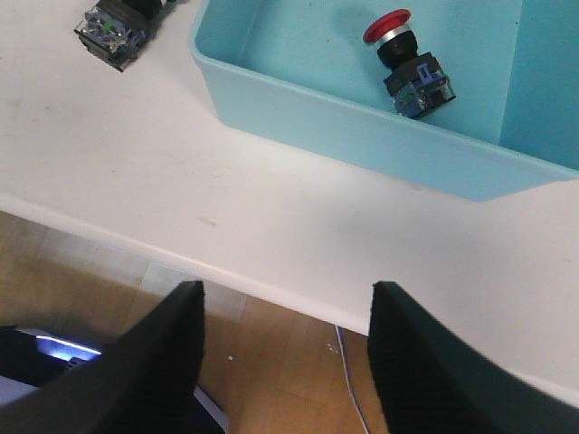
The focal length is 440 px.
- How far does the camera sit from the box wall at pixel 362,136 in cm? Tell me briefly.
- The depth is 28.0 centimeters.
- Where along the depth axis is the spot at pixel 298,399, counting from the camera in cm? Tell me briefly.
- Close to 98.6 centimeters.
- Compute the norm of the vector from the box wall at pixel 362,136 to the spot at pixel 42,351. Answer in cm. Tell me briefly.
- The distance is about 83.3 centimeters.
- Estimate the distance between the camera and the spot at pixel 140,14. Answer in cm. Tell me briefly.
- That's 32.8 centimeters.
